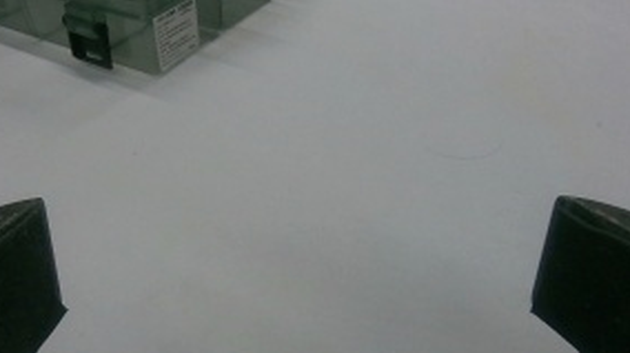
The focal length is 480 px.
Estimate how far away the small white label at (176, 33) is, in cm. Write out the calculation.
Actual size ≈ 3.0 cm
Edges: (174, 6), (179, 62)
Apparent size = √((179 − 174)² + (62 − 6)²) = 56 px
Depth = focal length × actual size ÷ apparent size = 480 × 3.0 ÷ 56 = 25.7 cm
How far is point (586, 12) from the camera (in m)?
0.311
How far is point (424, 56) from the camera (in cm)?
27.6
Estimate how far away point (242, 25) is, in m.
0.310
